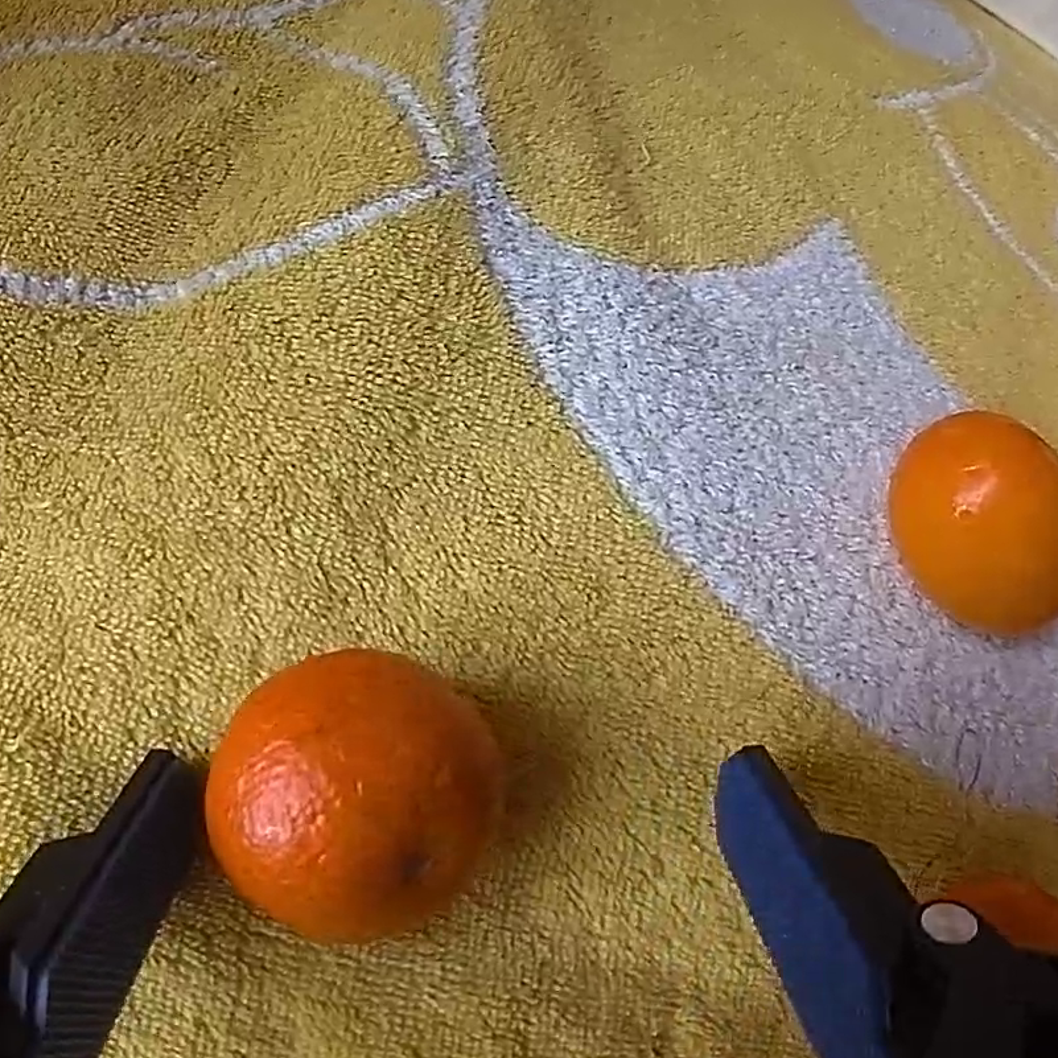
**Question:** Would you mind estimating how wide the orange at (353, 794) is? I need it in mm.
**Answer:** 37 mm or so.

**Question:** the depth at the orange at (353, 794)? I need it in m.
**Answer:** Its depth is about 0.090 m.

